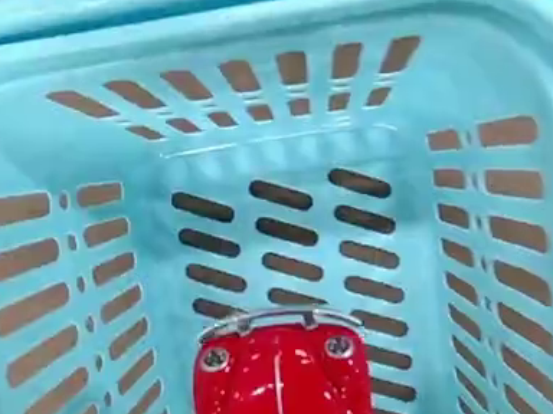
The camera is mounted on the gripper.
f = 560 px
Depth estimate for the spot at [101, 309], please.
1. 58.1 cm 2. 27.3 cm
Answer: 2. 27.3 cm
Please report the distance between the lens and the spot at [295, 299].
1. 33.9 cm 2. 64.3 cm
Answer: 1. 33.9 cm
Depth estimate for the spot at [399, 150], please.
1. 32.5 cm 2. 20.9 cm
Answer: 1. 32.5 cm
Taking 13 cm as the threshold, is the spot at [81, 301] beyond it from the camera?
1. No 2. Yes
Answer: 2. Yes
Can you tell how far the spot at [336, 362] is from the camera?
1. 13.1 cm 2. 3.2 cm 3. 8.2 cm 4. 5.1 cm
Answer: 1. 13.1 cm
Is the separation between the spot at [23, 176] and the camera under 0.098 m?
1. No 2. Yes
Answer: 1. No
